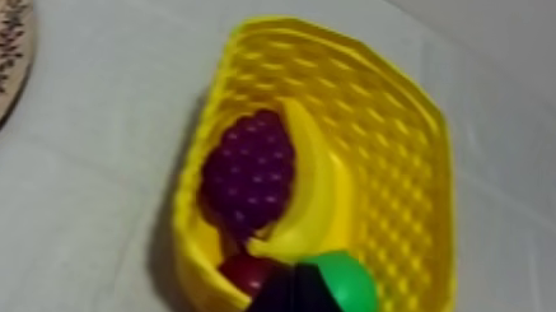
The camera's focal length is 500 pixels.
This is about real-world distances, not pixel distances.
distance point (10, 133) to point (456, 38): 21 inches
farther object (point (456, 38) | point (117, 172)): Point (456, 38)
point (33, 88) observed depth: 13 inches
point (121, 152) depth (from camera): 14 inches
